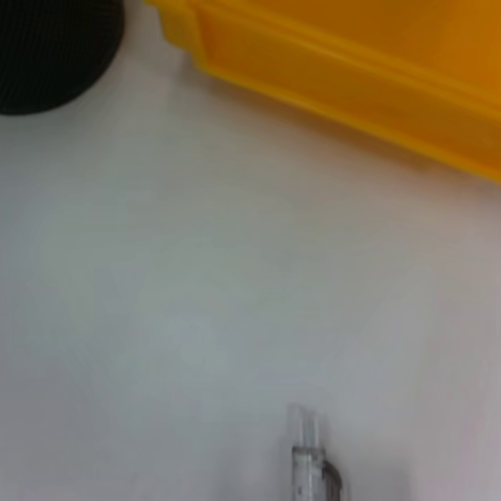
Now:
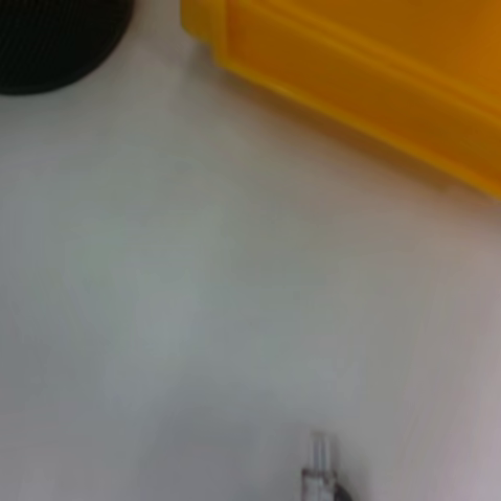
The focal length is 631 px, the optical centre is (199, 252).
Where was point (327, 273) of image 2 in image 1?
[313, 263]
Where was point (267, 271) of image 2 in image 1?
[255, 263]
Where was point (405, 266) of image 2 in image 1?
[386, 253]
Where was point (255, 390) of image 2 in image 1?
[248, 375]
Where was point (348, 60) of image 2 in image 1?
[311, 62]
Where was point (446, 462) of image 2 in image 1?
[431, 438]
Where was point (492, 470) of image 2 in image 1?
[477, 444]
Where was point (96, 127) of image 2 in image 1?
[94, 138]
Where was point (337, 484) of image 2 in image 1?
[325, 461]
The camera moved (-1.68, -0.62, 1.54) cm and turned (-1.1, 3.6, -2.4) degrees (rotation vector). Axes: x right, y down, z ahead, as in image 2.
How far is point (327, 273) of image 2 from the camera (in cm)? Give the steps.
Same point in image 1: (313, 263)
Lens distortion: small
Without the rotation = (313, 263) rotated by (1.1, -3.6, 2.4) degrees = (272, 255)
Shift in x = 272 - 327 = -55 px
Pixels from centre = 272 - 199 = 73 px
Depth = (focal length × move right - pixels from centre × move ahead) / shift = (631 × (-1.68) - 73 × 1.54) / (-55) = (-1060.08 - 112.42) / (-55) = -1172.5 / (-55) = 21.3 cm
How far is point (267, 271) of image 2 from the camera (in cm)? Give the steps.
Same point in image 1: (255, 263)
Lens distortion: small
Without the rotation = (255, 263) rotated by (1.1, -3.6, 2.4) degrees = (215, 252)
Shift in x = 215 - 267 = -52 px
Pixels from centre = 215 - 199 = 16 px
Depth = (focal length × move right - pixels from centre × move ahead) / shift = (631 × (-1.68) - 16 × 1.54) / (-52) = (-1060.08 - 24.64) / (-52) = -1084.72 / (-52) = 20.9 cm
